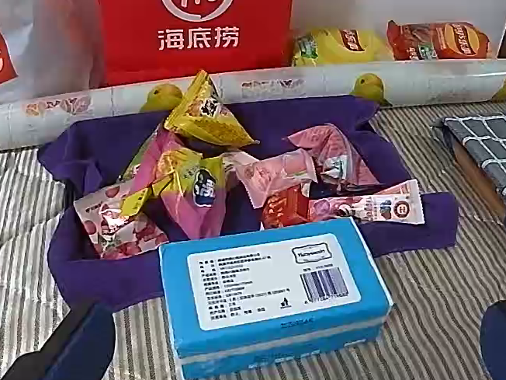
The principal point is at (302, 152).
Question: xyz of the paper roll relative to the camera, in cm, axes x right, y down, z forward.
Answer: (10.9, -10.7, 59.3)

